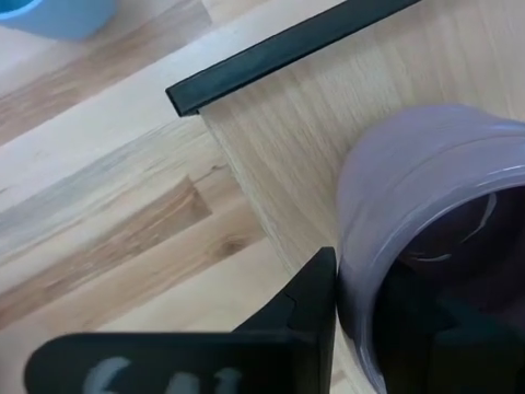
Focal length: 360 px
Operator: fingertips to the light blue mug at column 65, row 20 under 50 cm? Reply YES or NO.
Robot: YES.
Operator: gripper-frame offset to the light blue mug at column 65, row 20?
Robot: Left 16.7 cm, up 8.7 cm and forward 14.7 cm.
